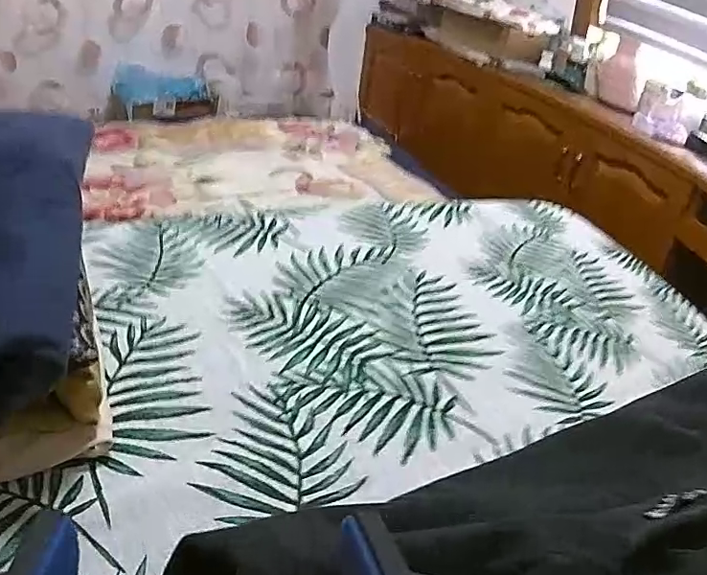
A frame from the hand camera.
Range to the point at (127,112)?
73.5 inches

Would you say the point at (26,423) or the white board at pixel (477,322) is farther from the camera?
Can't see any white board

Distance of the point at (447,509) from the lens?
9.3 inches

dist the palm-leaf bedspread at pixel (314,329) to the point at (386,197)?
38.0 inches

